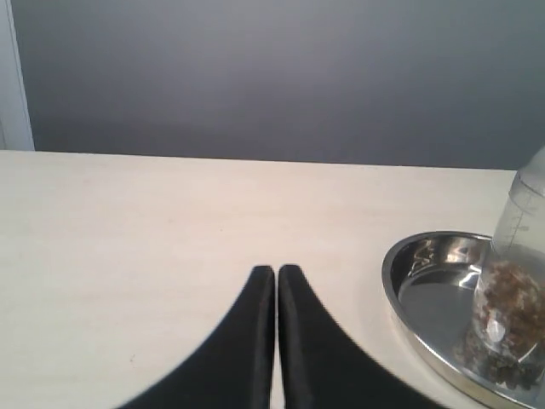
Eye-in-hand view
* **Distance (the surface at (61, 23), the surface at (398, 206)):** 745 millimetres
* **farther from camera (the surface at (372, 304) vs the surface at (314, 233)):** the surface at (314, 233)
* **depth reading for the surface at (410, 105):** 1035 millimetres
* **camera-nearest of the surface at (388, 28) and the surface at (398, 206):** the surface at (398, 206)
